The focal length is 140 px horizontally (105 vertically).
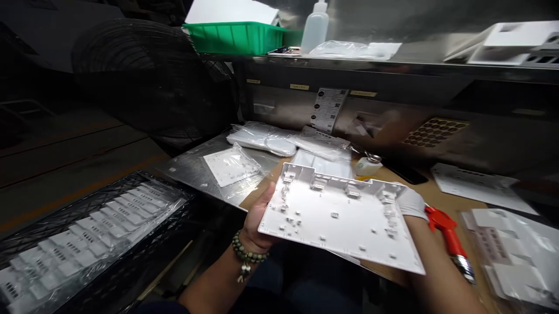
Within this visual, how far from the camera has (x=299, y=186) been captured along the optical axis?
27.2 cm

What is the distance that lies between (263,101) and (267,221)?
0.646 meters

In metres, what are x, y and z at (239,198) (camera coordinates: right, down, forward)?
(-0.115, 0.164, 0.415)

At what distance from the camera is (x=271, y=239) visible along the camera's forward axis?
21.3cm

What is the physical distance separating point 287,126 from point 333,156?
0.294m

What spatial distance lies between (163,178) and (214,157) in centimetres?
31.1

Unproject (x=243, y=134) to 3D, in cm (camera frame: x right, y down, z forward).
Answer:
(-15.4, -13.8, 61.2)

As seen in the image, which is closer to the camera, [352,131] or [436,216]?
[436,216]

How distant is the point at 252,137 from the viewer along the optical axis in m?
0.601

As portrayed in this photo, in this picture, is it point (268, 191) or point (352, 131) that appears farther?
point (352, 131)

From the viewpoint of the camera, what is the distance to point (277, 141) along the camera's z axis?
1.920 feet

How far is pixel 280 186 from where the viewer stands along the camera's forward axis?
26.8 centimetres

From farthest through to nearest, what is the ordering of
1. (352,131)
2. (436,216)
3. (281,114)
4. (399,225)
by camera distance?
1. (281,114)
2. (352,131)
3. (436,216)
4. (399,225)

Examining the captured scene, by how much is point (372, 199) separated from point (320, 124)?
1.360ft

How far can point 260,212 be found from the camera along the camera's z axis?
0.722ft

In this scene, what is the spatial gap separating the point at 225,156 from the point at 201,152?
0.125 m

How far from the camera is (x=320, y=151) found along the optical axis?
538 millimetres

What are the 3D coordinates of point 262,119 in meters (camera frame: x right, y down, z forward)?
(-0.076, -0.259, 0.693)

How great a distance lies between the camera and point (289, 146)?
0.565 m

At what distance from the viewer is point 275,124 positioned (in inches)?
26.90

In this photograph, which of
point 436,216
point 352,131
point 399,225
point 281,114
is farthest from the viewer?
point 281,114

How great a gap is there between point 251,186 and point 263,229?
250 mm

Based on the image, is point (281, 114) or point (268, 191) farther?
point (281, 114)
